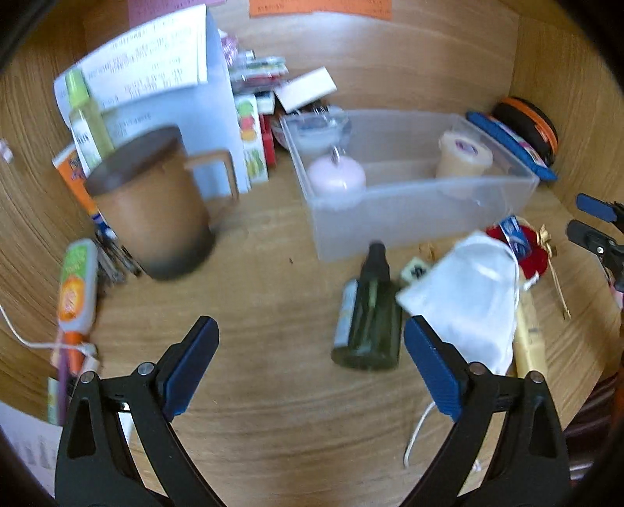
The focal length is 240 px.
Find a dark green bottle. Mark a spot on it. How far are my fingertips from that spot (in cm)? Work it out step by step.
Where the fingertips would meet: pixel (311, 315), depth ≈ 13.1 cm
Dark green bottle: pixel (368, 319), depth ≈ 13.0 cm
Forward = object depth - fingertip depth = 13.0 - 13.1 = -0.1 cm
Right of the fingertips ≈ 3.2 cm
Down from the fingertips ≈ 0.3 cm
Distance = √(forward² + right² + down²) = √((-0.1)² + 3.2² + 0.3²) = 3.2 cm
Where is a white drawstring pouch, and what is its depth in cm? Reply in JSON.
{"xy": [468, 296], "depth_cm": 12.0}
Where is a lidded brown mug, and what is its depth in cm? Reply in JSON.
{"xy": [155, 203], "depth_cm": 13.8}
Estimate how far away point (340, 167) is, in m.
0.219
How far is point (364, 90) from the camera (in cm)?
31.4
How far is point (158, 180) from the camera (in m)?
0.131
